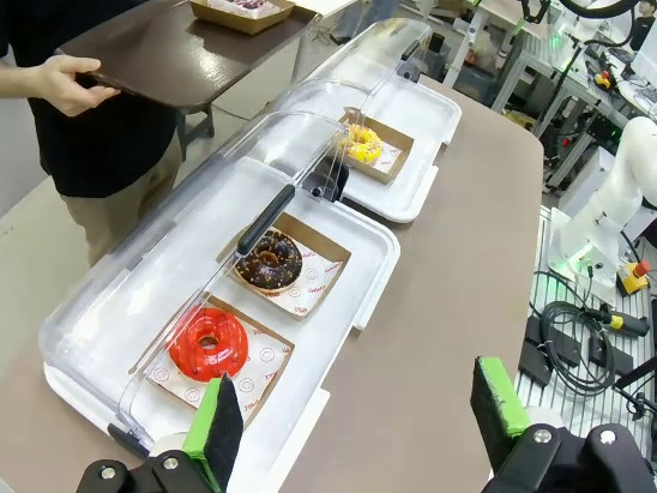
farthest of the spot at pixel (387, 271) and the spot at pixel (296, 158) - the spot at pixel (387, 271)
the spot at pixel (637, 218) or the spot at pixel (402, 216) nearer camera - the spot at pixel (402, 216)
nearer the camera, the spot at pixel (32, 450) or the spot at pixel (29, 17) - the spot at pixel (32, 450)
